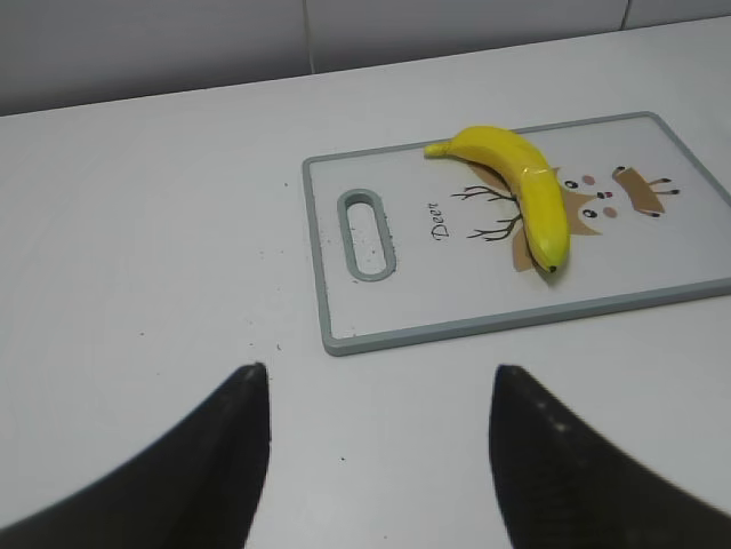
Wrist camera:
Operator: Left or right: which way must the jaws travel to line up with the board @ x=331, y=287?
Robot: left
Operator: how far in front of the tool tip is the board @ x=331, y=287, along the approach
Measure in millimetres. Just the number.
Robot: 311
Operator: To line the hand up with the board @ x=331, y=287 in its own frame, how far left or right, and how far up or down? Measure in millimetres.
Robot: 34 to the left and 107 down
